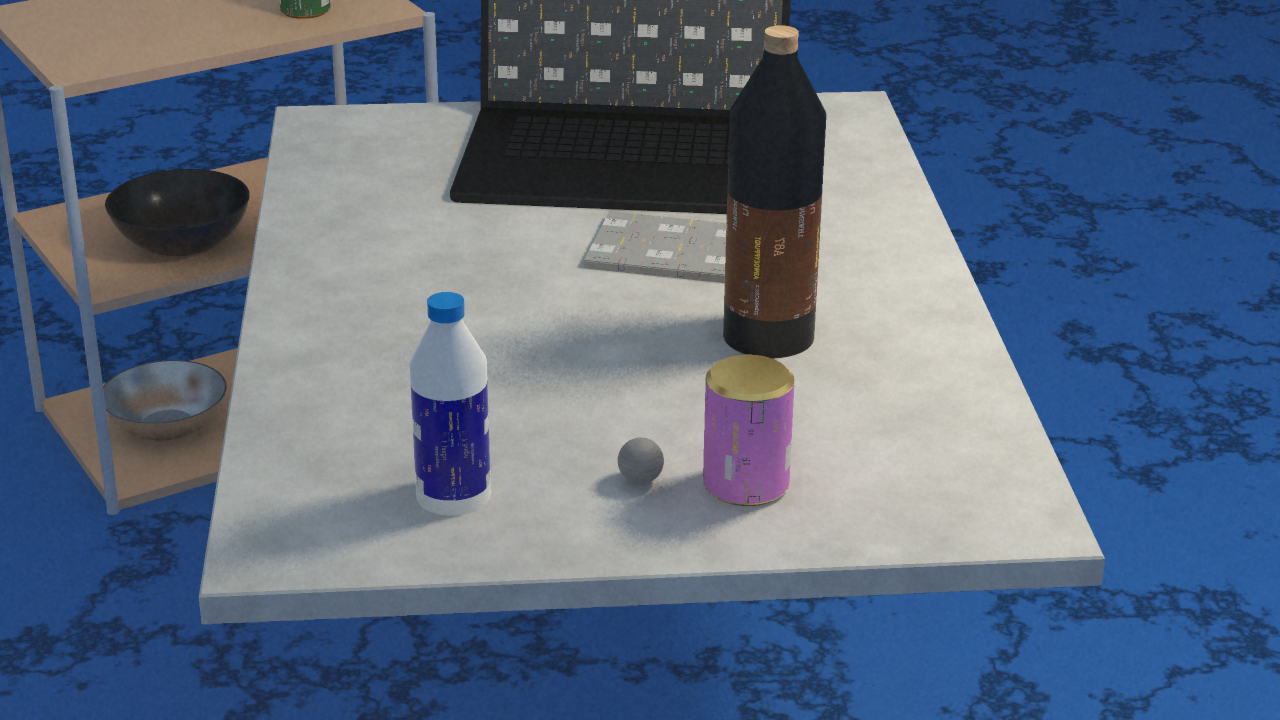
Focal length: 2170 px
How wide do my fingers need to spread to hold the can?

0.07 metres

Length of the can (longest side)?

0.13 metres

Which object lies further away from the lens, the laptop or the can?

the laptop

